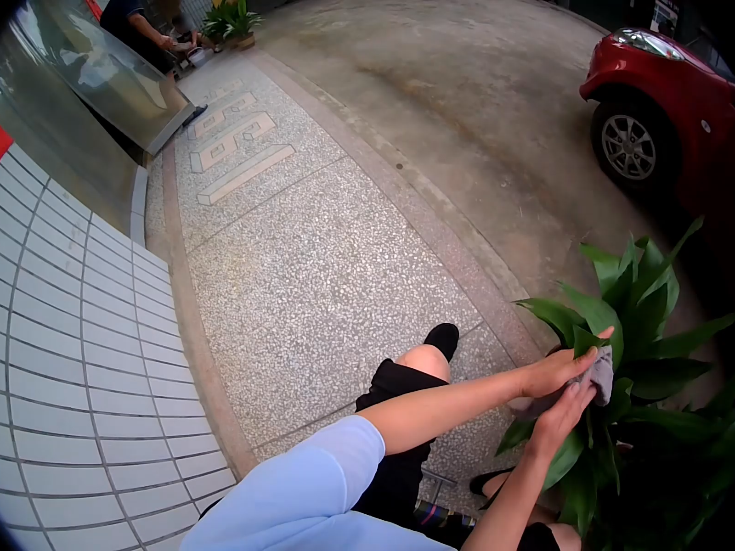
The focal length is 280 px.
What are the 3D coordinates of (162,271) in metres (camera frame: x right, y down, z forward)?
(-0.877, -0.019, 0.976)

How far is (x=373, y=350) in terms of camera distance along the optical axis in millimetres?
845

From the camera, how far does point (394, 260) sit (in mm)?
951

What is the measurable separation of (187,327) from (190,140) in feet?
4.32

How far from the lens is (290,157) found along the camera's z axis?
1235mm

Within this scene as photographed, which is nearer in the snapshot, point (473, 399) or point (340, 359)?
point (473, 399)

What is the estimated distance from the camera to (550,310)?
45.8 centimetres

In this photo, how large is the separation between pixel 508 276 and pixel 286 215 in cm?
87.1

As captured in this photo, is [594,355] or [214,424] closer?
[594,355]

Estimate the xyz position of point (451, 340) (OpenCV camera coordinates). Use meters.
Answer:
(0.245, 0.187, 0.781)

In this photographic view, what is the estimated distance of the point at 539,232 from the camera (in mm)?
921

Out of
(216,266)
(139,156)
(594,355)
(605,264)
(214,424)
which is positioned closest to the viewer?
(594,355)

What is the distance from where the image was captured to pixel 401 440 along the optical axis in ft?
0.98

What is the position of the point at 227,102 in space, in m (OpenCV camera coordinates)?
(-1.000, -1.266, 1.573)

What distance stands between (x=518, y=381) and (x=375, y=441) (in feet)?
0.61

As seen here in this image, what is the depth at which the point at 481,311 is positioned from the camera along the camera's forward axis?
2.760 ft

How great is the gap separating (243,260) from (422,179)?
78.0 cm

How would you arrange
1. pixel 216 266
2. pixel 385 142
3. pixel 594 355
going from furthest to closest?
pixel 385 142 → pixel 216 266 → pixel 594 355

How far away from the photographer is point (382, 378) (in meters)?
0.39

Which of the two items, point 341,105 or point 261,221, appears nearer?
point 261,221

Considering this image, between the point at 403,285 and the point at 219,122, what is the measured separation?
5.116 feet

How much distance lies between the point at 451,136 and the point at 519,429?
47.95 inches

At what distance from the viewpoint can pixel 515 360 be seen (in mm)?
764
